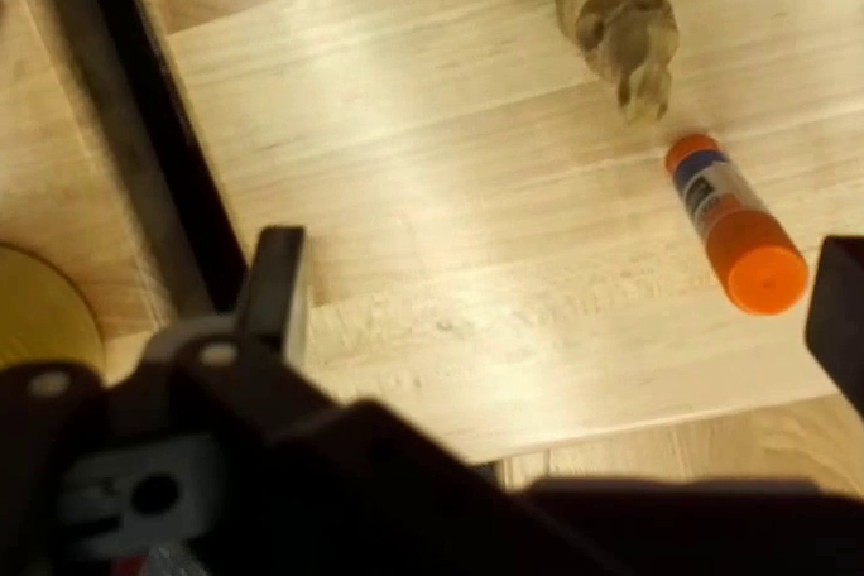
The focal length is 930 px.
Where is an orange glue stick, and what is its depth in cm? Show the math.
Pixel: (759, 263)
Edge pixels: (705, 245), (763, 205)
Size in pixels = √((763 − 705)² + (245 − 205)²) = 70 px
True size ≈ 1.7 cm
Distance from the camera = focal length × true size / size in pixels = 930 × 1.7 / 70 = 22.6 cm
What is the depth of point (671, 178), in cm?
27.8
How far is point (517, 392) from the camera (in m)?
0.335
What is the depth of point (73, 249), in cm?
33.8
